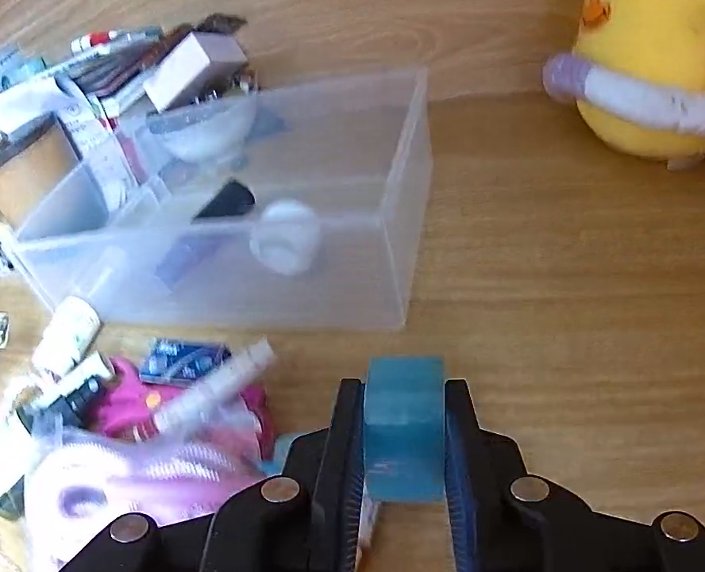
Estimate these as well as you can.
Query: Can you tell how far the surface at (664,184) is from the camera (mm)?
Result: 266 millimeters.
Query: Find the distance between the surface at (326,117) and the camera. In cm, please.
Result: 32.8 centimeters.
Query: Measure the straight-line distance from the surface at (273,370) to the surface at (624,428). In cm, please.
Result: 16.5 centimeters.
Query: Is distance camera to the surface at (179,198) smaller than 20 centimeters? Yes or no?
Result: No.
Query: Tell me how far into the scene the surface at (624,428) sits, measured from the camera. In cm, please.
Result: 16.8 centimeters.
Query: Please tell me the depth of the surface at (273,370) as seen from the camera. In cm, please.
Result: 24.1 centimeters.
